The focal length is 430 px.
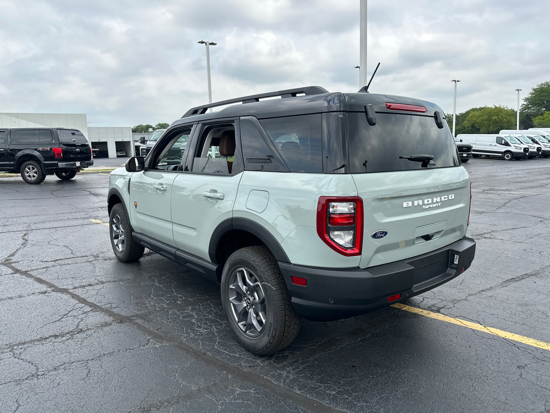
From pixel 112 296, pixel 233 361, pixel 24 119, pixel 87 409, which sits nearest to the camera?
pixel 87 409

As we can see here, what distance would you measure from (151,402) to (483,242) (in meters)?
5.89

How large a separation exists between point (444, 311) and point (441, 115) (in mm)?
1872

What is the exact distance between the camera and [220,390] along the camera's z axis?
2.85m

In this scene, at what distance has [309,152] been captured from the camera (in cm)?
300

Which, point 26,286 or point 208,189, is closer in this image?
point 208,189

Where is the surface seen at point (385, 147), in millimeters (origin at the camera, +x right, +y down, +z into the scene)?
(800, -425, 3092)

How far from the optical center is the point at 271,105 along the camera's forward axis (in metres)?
3.38

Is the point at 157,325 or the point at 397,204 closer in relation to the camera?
the point at 397,204

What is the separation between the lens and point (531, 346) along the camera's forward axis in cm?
343

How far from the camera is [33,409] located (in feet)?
8.81

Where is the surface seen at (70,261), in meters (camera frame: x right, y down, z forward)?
(-2.88, 0.77, 6.04)

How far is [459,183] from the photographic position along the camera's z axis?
11.7 ft

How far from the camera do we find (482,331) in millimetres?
3719

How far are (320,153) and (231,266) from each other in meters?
1.21

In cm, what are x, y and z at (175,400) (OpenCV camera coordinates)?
(-64, 125, 276)

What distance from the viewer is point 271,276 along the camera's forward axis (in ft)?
10.2

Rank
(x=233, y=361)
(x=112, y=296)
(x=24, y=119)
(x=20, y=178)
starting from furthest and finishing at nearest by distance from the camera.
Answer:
(x=24, y=119), (x=20, y=178), (x=112, y=296), (x=233, y=361)

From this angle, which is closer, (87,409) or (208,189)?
(87,409)

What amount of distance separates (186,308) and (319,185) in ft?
7.28

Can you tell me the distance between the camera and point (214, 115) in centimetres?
397

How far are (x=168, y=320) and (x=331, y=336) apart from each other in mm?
1519

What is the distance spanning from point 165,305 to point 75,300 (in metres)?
0.99
